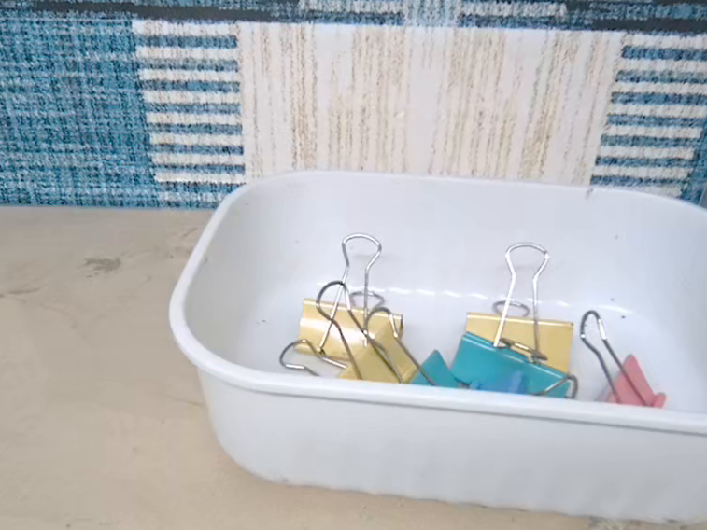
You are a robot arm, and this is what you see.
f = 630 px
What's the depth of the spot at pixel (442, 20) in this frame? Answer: 44 cm, roughly.
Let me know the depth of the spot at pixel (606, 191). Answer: It's roughly 34 cm from the lens.
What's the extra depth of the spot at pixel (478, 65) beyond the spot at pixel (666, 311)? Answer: The gap is 12 cm.
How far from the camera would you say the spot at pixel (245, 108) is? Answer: It's roughly 47 cm from the lens.
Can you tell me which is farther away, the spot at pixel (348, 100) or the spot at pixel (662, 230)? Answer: The spot at pixel (348, 100), I'd say.
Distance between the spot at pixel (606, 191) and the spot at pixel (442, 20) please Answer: ~17 cm
